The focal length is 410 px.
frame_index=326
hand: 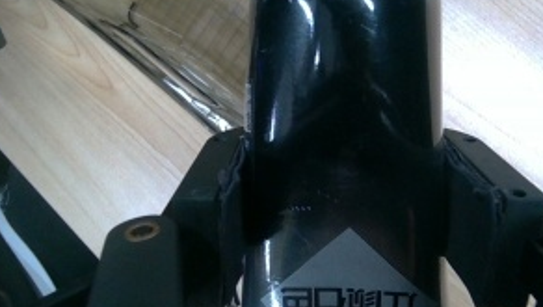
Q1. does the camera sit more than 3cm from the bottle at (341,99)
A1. Yep

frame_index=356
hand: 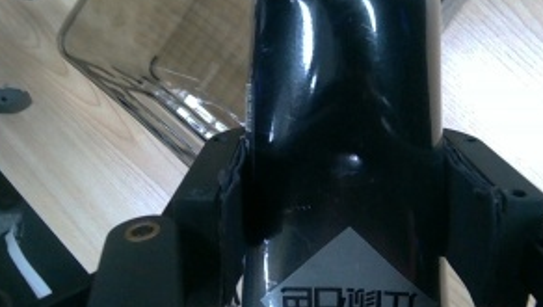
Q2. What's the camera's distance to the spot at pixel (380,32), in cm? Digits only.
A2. 7.5

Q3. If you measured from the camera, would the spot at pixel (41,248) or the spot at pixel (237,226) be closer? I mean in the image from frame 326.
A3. spot at pixel (237,226)

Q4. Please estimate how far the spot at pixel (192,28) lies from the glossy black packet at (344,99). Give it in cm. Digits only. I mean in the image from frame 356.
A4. 22.6

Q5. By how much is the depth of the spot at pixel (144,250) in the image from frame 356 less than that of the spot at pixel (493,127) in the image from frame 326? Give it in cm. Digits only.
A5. 14.4

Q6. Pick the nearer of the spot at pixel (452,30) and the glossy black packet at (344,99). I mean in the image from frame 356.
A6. glossy black packet at (344,99)

